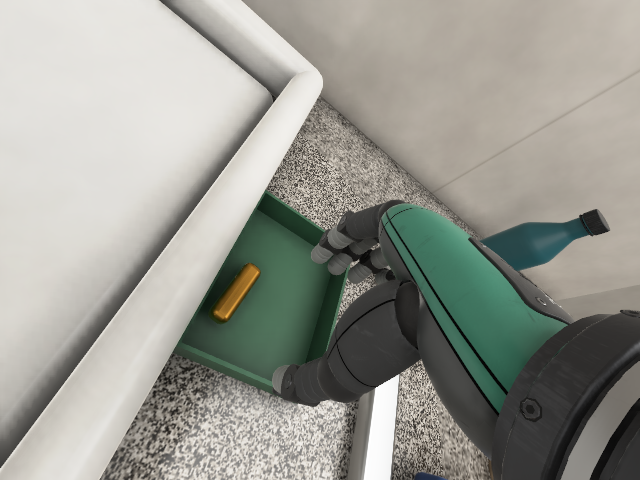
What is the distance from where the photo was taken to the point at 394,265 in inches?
4.39

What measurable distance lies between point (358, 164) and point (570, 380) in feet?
1.424

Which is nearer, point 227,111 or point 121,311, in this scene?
point 121,311

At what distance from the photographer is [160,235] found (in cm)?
23.3

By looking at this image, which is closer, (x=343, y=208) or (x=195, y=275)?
(x=195, y=275)

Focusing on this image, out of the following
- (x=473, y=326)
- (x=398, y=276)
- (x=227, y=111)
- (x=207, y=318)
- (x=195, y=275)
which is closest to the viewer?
(x=473, y=326)

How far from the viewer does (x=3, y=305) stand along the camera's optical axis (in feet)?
0.547

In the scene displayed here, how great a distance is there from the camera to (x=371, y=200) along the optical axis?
44.3 cm

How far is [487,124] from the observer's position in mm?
433

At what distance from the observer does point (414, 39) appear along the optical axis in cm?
37.7

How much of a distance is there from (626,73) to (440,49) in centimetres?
21.9

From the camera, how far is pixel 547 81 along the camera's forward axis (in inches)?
14.69

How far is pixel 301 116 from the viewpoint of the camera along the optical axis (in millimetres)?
328

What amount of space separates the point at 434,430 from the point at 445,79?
0.455m

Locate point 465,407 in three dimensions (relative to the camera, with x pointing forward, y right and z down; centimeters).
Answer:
(6.9, 3.5, 4.0)

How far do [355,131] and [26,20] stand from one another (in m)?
0.396

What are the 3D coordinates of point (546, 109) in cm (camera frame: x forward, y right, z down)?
(39.8, 31.3, -18.0)

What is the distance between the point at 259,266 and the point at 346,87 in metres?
0.324

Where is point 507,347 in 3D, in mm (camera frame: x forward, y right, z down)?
(67, 44, 25)

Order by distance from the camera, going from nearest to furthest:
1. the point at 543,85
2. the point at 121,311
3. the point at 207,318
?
the point at 121,311, the point at 207,318, the point at 543,85

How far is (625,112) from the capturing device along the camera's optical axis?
1.235ft

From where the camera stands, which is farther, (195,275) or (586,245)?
(586,245)

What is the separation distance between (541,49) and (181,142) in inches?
16.98
